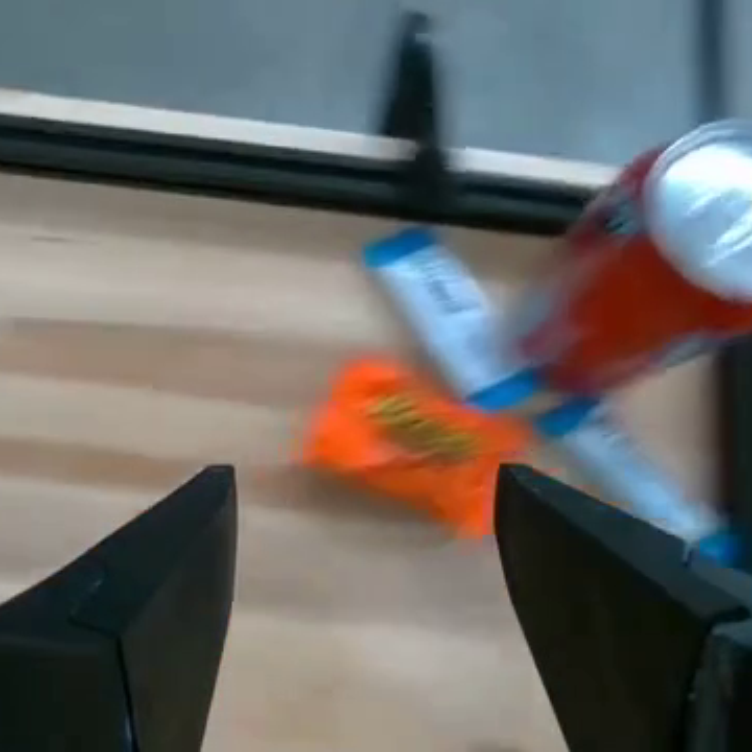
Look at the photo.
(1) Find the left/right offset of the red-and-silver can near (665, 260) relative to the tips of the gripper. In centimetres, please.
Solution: right: 9.3 cm
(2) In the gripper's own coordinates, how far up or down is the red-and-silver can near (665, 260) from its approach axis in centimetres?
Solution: up: 1.8 cm
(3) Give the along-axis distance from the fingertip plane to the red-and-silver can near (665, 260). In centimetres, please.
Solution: approx. 10.3 cm
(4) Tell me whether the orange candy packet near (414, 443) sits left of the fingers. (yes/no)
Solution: no
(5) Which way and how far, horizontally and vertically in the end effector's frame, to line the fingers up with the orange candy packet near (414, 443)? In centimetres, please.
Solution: right: 3.2 cm / down: 7.1 cm
